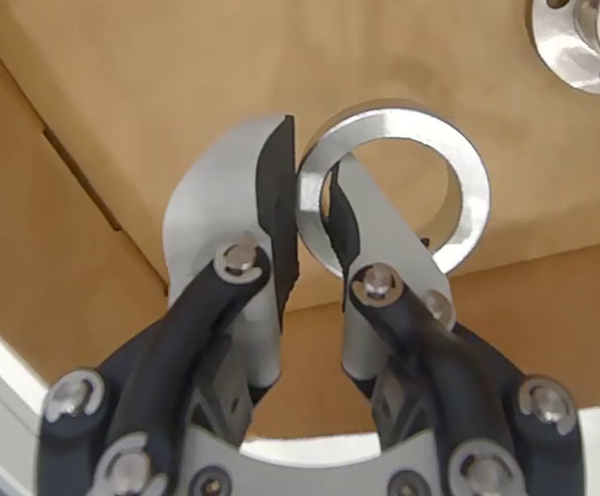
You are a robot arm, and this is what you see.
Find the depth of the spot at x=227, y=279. About 8.6 centimetres
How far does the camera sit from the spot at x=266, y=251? About 9.8 centimetres
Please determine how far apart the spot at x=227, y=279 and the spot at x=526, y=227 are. About 13.8 centimetres
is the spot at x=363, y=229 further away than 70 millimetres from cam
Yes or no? Yes
